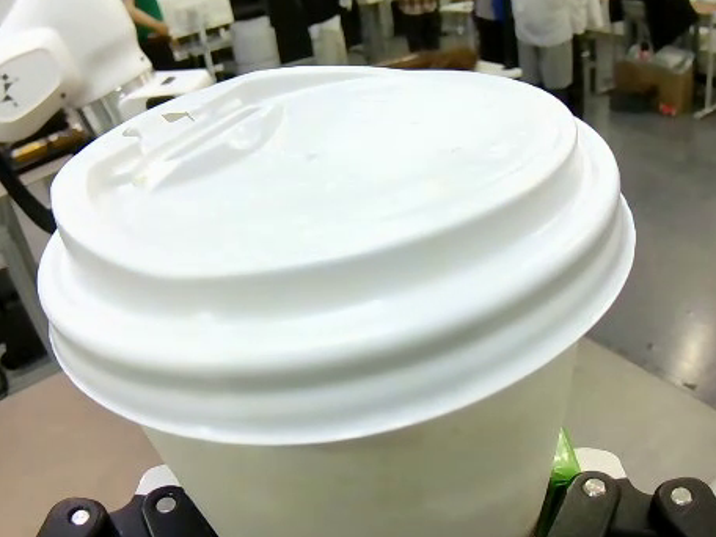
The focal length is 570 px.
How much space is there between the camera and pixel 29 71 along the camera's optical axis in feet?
1.296

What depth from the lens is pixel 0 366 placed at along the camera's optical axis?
6.508 feet

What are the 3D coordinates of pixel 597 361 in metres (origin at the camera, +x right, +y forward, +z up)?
(0.807, 1.797, -0.315)

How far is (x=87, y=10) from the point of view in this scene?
41.4 cm

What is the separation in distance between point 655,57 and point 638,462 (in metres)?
3.577

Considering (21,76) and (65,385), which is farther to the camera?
(65,385)

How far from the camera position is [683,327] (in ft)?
6.268

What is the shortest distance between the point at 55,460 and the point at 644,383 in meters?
1.687

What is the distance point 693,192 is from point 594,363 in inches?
63.58

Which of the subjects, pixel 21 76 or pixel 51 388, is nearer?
pixel 21 76

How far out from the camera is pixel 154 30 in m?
3.707

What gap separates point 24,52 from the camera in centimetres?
38.7

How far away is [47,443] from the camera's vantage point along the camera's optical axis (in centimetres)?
68.0

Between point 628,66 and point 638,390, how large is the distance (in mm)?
3337

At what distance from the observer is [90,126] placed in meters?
0.475

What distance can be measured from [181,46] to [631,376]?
445.5 cm

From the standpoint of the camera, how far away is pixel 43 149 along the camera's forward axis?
5.963ft

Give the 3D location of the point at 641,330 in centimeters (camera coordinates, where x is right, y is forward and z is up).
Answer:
(105.7, 194.8, -23.3)

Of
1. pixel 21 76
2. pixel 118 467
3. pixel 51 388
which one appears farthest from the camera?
pixel 51 388

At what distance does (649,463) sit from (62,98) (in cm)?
162.1

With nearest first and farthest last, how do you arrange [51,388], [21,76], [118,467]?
[21,76] → [118,467] → [51,388]

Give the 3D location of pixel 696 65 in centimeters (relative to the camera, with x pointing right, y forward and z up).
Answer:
(275.8, 387.6, 164.2)
